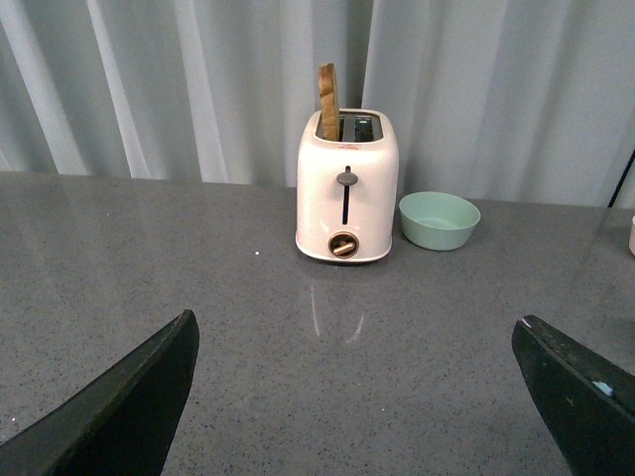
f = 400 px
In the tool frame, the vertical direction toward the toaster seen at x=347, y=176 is down.
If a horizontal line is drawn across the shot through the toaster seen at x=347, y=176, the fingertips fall below it.
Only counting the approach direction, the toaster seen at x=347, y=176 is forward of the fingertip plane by 34.5 centimeters.
